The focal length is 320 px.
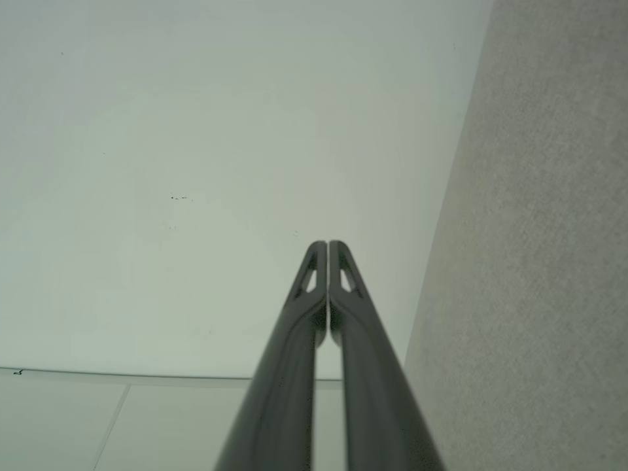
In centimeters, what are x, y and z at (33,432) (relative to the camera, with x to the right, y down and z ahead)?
(-67.1, 47.3, 74.5)

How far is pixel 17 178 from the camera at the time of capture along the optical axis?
0.650 metres

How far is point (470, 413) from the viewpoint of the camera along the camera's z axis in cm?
30.0

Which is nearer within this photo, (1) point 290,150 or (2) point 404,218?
(1) point 290,150

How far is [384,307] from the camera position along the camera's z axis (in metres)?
0.832

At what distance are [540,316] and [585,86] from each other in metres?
0.139

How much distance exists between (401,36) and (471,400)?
505mm

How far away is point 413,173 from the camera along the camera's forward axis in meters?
0.614

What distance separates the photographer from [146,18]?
487 mm

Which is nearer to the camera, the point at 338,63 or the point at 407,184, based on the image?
the point at 338,63

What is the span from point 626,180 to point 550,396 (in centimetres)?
13.6

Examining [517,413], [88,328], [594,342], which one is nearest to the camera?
[594,342]

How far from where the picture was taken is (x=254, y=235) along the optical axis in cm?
71.9

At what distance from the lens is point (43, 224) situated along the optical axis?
715 millimetres

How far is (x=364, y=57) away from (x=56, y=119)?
0.566 meters

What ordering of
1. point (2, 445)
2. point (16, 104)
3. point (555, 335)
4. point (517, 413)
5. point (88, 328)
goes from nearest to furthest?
point (555, 335) < point (517, 413) < point (16, 104) < point (2, 445) < point (88, 328)

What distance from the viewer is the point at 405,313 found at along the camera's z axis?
853 mm

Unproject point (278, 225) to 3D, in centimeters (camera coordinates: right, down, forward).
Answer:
(-7.8, -2.3, 70.3)

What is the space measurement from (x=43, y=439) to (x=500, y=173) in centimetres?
106.7

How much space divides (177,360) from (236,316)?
28.8cm

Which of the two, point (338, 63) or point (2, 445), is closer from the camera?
point (338, 63)

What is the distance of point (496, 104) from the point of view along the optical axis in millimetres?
256

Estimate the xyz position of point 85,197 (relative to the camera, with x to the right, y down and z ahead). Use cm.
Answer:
(-48.0, -8.1, 67.2)
